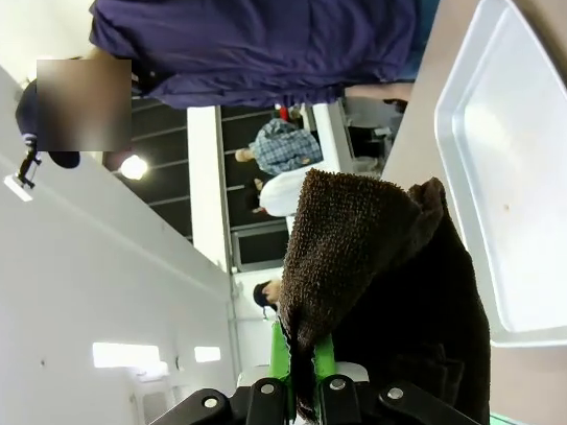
(1) Camera-to-spot at <102, 197> range? I need it in metres.
Solution: 2.88m.
(2) Camera-to-spot at <238, 260> range? I need it in metres.
Solution: 6.95m.
(3) Camera-to-spot at <33, 375> range? I need it in metres.
Solution: 1.62m.
